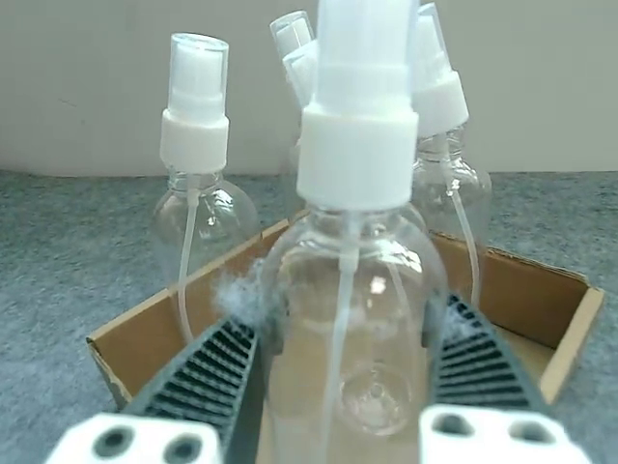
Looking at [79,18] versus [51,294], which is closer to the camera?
[51,294]

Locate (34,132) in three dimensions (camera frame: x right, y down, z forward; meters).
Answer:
(-0.282, -0.101, 0.449)

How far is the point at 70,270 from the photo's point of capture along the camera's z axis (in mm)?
302

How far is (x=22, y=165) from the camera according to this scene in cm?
47.5

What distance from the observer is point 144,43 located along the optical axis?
37.8cm

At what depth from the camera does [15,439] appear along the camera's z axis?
0.188m

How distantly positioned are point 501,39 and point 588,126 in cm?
9.7

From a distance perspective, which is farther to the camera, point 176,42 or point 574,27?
point 574,27

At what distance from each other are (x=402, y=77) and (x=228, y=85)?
33.0 centimetres

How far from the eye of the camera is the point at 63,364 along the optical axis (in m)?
0.225

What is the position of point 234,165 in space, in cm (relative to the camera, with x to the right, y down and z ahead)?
(-7.1, -6.3, 41.8)

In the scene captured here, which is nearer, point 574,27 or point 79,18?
point 574,27

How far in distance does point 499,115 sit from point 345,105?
31.3cm

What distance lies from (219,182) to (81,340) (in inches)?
5.68

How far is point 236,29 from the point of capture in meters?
0.356

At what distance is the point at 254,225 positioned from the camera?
17.7 cm

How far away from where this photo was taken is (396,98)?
0.079m

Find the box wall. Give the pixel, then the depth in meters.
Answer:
(526, 290), 0.197 meters
